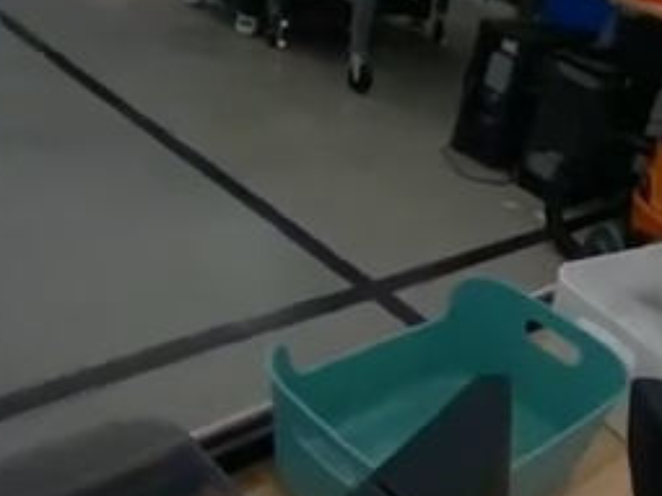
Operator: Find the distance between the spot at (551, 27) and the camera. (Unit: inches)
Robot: 126.8 inches
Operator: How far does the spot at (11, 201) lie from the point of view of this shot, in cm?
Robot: 247.5 centimetres
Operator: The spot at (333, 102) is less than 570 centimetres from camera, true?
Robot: yep
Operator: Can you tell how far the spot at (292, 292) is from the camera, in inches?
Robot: 89.8 inches
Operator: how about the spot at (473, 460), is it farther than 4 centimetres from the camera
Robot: yep
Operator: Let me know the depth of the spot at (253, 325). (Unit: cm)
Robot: 211.0 centimetres
